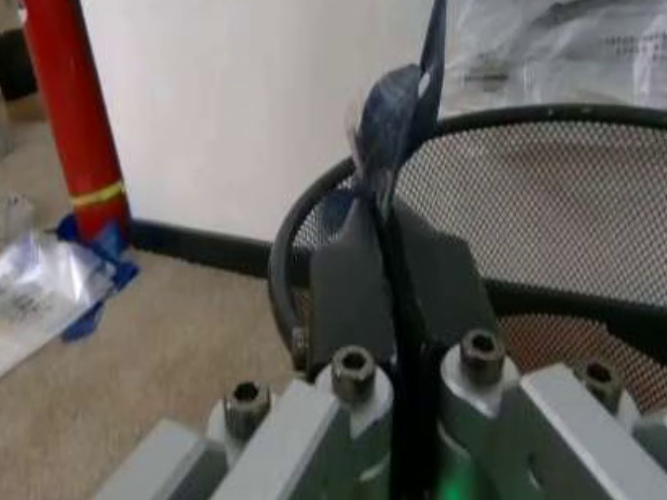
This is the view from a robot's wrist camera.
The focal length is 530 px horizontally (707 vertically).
**Question:** How far off is the spot at (190, 133) from the spot at (262, 239), in mm?
**Answer:** That's roughly 168 mm.

**Question:** Is the spot at (262, 239) nearer the camera than the spot at (555, 268), or is it the reverse?
**Answer:** I'd say the spot at (555, 268).

**Question:** which of the spot at (190, 133) and the spot at (375, 5) does the camera see from farther away
**Answer:** That would be the spot at (190, 133).

